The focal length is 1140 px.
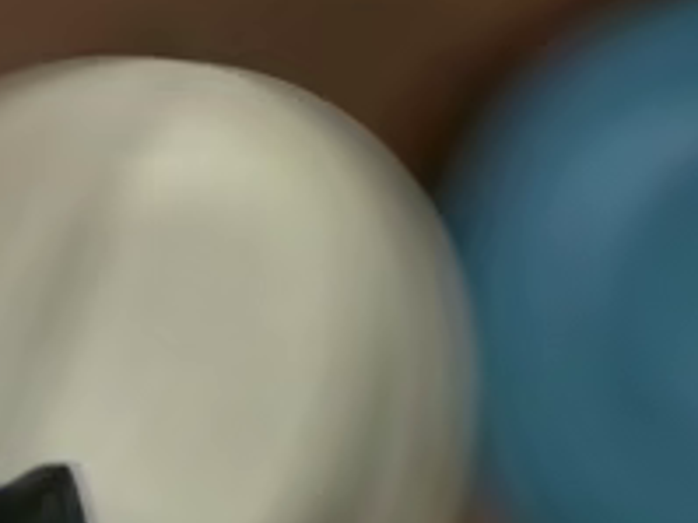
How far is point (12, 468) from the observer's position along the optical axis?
15.99 inches

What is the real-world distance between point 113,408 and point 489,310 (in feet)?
0.441

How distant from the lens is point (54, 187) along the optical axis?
15.84 inches

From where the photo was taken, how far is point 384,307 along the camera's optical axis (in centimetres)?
38.0

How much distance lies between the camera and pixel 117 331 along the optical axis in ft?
1.336

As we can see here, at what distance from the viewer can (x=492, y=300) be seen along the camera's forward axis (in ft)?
1.143

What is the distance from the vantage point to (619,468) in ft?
1.147

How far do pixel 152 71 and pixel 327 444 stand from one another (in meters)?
0.131

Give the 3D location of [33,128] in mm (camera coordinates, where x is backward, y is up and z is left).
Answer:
(-385, 44, 100)

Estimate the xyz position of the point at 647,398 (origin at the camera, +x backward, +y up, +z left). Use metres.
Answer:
(-0.353, -0.043, -0.093)

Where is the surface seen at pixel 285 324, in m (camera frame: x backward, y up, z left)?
(-0.391, -0.020, 0.019)

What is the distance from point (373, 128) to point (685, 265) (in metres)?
0.118

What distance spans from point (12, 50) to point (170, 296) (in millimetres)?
119

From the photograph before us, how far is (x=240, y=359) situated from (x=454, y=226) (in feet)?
0.272

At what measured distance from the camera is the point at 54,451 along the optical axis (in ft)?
1.328

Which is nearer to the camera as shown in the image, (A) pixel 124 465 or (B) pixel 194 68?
(B) pixel 194 68

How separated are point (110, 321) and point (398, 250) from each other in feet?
0.336

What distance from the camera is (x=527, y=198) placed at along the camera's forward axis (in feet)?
1.151

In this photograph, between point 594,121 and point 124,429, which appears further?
point 124,429

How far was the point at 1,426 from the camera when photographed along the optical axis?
410mm

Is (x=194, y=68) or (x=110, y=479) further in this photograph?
(x=110, y=479)
